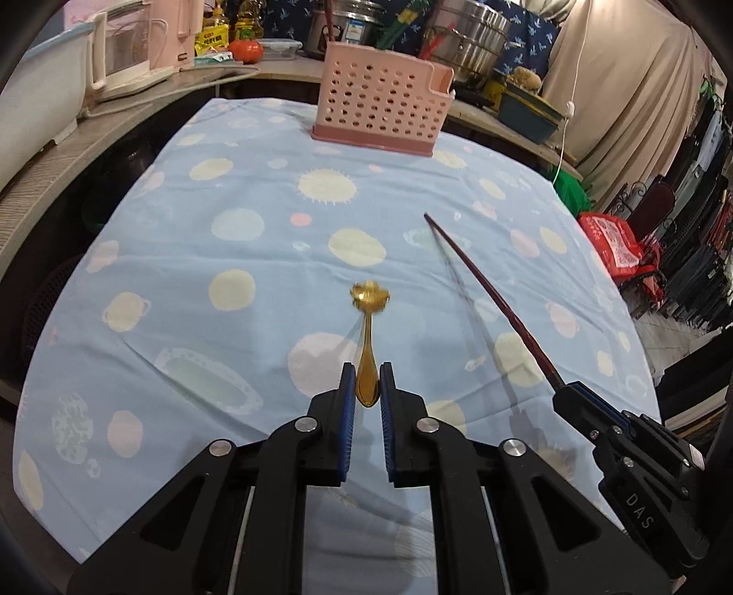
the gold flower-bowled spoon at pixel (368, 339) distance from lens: 0.183 m.
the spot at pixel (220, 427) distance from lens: 0.130 m.
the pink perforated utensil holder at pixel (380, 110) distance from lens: 0.319 m.
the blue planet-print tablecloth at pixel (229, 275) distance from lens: 0.189 m.
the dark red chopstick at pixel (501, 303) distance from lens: 0.217 m.
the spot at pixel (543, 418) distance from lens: 0.174 m.
